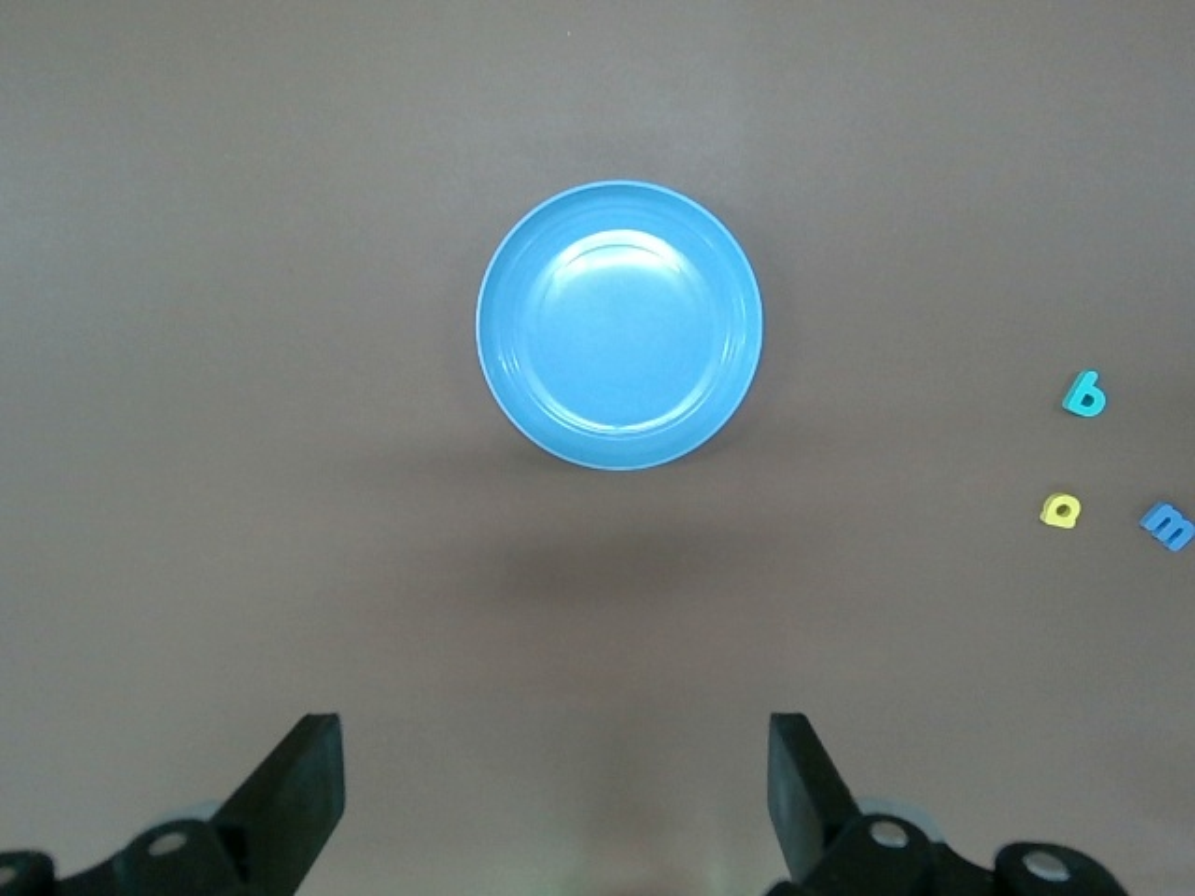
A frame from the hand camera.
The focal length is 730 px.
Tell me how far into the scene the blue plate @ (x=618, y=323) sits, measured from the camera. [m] Approximately 0.516 m
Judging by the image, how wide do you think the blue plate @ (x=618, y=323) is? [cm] Approximately 19.7 cm
